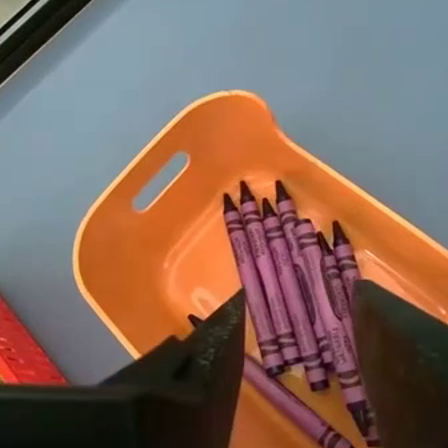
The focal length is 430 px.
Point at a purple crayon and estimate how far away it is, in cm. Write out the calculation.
Pixel: (303, 328)
Endpoints: (265, 198), (320, 389)
Span in pixels = sqrt((320 - 265)**2 + (389 - 198)**2) = 199 px
True span ~ 9.0 cm
Depth = focal length * true span / span in pixels = 430 * 9.0 / 199 = 19.4 cm
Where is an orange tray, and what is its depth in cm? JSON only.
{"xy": [155, 270], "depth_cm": 21.6}
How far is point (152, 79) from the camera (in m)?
0.27
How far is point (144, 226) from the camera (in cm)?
20.6
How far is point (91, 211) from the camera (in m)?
0.18
